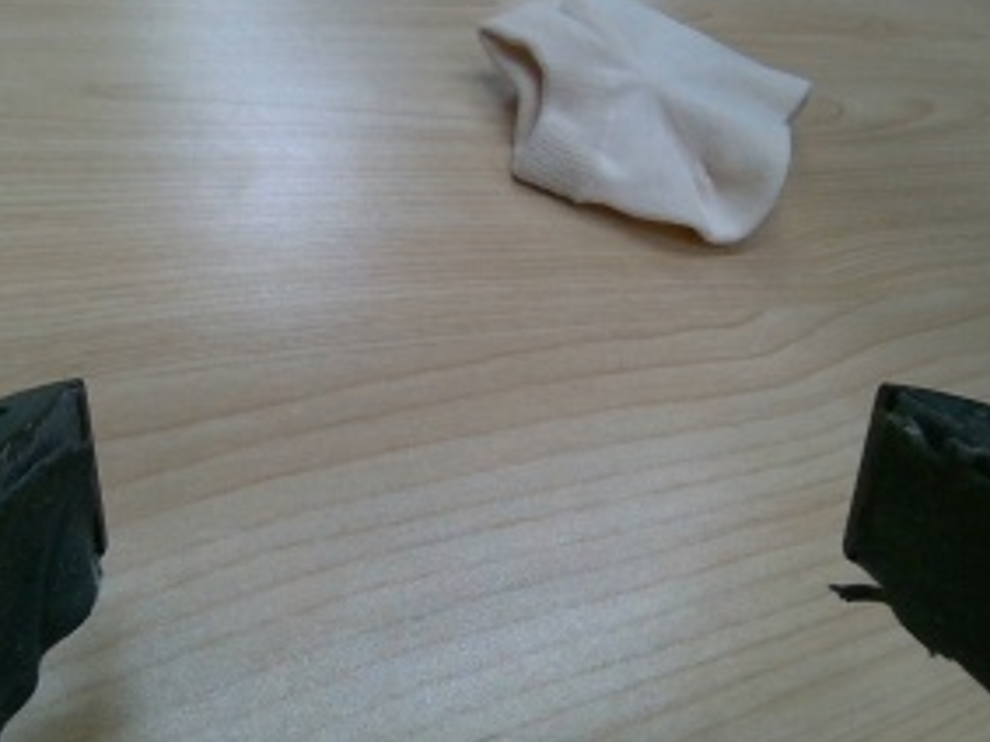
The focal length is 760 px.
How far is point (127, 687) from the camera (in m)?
0.105
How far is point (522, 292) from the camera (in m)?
0.174
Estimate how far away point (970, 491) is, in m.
0.071
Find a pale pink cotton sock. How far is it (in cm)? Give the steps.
Location: (655, 113)
Opposite edges: (487, 52), (785, 172)
Apparent size = √((785 - 487)² + (172 - 52)²) = 321 px
Actual size ≈ 8.8 cm
Distance = focal length × actual size / apparent size = 760 × 8.8 / 321 = 20.8 cm
